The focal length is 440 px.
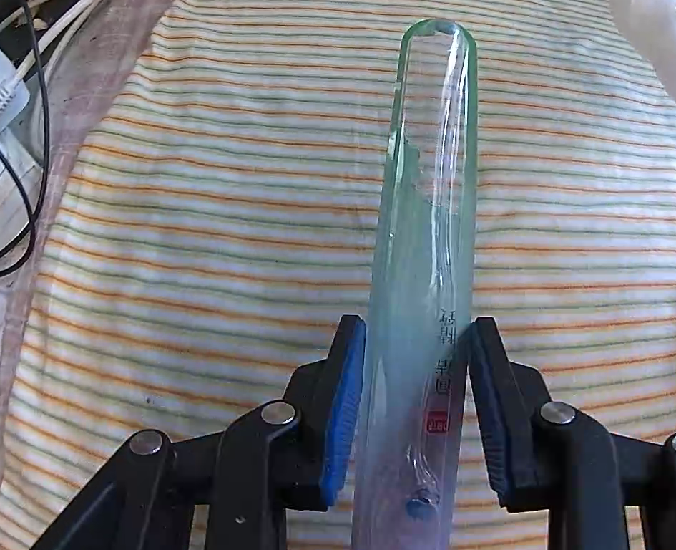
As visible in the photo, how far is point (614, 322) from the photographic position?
0.170 m

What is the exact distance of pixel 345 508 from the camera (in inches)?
5.95

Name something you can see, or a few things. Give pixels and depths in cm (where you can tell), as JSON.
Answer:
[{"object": "striped cloth", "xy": [241, 210], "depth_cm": 19.8}, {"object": "clear flattened tube-like wrapper", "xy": [423, 282]}]

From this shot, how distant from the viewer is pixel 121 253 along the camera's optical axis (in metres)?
0.193

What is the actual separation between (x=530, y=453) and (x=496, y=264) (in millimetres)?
125

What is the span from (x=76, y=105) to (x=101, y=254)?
0.372 feet

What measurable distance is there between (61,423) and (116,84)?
0.194m

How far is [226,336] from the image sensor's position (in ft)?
0.580

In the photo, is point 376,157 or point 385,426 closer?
point 385,426

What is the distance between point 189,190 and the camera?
0.664ft

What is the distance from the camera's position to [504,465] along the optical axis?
0.070 metres

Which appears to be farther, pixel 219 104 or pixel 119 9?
pixel 119 9

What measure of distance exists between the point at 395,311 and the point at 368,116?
0.133 m

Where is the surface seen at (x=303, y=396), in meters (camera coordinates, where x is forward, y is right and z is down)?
(0.091, -0.008, 0.026)

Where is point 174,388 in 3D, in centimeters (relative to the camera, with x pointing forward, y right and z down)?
(17.0, -6.8, 4.7)

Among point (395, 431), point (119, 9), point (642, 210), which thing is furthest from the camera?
point (119, 9)

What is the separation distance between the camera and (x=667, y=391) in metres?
0.152

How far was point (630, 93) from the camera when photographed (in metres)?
0.219
